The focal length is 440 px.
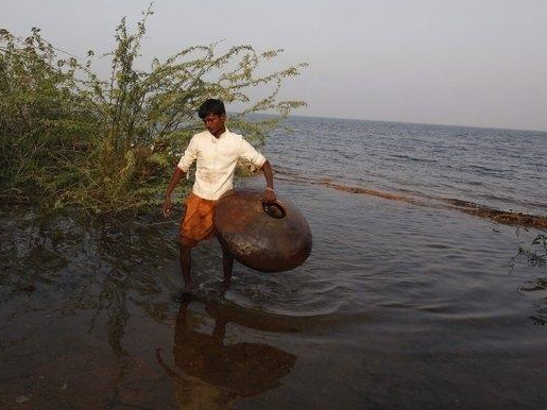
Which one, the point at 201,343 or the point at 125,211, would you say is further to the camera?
the point at 125,211

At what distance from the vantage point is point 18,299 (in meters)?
3.63

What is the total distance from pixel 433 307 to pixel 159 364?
272 centimetres

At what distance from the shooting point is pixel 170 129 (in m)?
6.74

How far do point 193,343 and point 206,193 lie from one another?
134cm

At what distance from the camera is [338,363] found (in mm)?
3138

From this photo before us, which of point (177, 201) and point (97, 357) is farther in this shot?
point (177, 201)

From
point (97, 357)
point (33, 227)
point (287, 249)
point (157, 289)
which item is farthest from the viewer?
point (33, 227)

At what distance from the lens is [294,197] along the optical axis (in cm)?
1020

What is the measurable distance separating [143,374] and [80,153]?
206 inches

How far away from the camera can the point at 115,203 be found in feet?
20.6

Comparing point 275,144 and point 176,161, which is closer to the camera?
point 176,161

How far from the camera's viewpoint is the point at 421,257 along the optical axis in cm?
603

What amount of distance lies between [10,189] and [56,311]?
3.68 m

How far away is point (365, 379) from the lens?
116 inches

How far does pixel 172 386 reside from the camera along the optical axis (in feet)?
8.84

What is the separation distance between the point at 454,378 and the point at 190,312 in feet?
6.90

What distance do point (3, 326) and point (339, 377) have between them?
240cm

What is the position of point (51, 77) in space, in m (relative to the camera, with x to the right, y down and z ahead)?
(-3.25, -1.87, 6.57)

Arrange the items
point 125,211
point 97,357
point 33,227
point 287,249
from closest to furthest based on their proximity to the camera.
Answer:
point 97,357, point 287,249, point 33,227, point 125,211

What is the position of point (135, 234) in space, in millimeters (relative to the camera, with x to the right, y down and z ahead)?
(-1808, 384, 5824)

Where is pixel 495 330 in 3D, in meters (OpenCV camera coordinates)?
(1.97, 1.12, 3.89)

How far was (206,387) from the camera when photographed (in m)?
2.73
